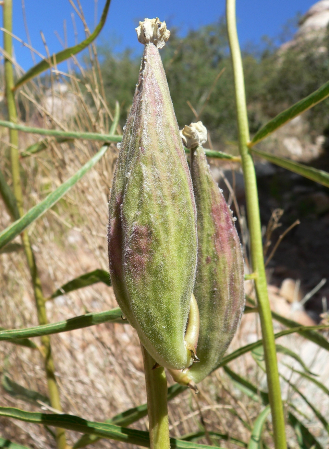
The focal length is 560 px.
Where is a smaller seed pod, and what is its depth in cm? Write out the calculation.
Position in the image: (213, 265)
Endpoints: (199, 121), (215, 366)
Apparent span = √((215 − 199)² + (366 − 121)²) = 246 px
Physical span ≈ 6.0 cm
Distance = focal length × physical span / apparent span = 560 × 6.0 / 246 = 13.7 cm
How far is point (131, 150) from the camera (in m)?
0.118
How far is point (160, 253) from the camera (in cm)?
11.4
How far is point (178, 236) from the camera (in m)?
0.116
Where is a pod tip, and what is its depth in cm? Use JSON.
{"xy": [153, 32], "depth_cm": 12.1}
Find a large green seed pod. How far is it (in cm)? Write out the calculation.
Position in the image: (154, 215)
Endpoints: (146, 21), (159, 363)
Apparent span = √((159 − 146)² + (363 − 21)²) = 342 px
Physical span ≈ 7.1 cm
Distance = focal length × physical span / apparent span = 560 × 7.1 / 342 = 11.6 cm
